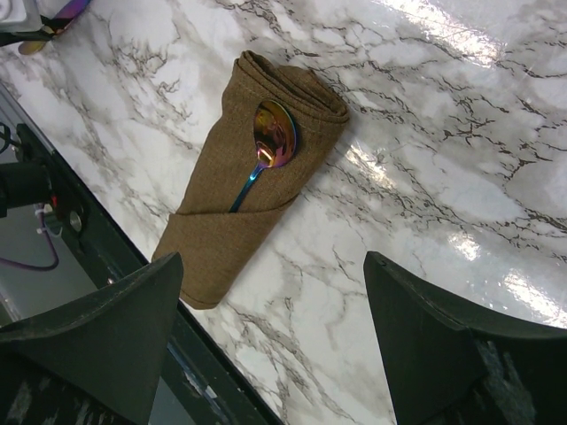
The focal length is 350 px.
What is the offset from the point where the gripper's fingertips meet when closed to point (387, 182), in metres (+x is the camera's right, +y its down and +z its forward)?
(0.073, -0.040, 0.080)

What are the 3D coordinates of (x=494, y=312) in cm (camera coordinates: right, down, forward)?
(5.1, 2.4, 8.4)

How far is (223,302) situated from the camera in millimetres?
359

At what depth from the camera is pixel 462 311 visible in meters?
0.083

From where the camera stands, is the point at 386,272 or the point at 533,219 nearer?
the point at 386,272

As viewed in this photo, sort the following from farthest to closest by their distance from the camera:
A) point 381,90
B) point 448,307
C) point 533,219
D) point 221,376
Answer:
1. point 221,376
2. point 381,90
3. point 533,219
4. point 448,307

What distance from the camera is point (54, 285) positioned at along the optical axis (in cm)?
62.1

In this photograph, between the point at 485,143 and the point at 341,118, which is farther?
the point at 341,118

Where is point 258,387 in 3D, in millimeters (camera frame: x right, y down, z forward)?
(-29, 180, 360)

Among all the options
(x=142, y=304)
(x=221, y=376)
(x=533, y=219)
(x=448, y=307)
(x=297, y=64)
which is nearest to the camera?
(x=448, y=307)

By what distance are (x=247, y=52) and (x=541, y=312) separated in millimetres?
242

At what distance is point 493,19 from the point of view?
0.578 feet

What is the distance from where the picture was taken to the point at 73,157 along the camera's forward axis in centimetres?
46.7

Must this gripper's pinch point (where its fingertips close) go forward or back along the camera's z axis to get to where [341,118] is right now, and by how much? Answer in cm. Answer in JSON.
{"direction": "forward", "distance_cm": 6.8}

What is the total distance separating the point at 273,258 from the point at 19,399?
0.805ft

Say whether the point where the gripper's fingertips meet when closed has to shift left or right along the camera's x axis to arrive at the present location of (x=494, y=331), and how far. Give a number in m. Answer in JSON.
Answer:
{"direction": "right", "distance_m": 0.046}

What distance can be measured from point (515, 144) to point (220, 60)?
22.1 cm

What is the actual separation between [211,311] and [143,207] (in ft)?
0.468

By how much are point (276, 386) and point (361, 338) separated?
12.2 centimetres

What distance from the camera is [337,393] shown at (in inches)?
11.84

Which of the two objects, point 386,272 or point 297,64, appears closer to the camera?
point 386,272

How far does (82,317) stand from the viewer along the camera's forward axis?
0.082m

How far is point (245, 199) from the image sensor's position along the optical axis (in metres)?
0.274

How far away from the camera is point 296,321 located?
30.7cm

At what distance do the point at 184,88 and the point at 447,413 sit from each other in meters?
0.313

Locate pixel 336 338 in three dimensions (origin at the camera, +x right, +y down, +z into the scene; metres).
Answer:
(0.041, 0.103, 0.286)

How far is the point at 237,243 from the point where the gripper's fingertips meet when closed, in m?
0.144
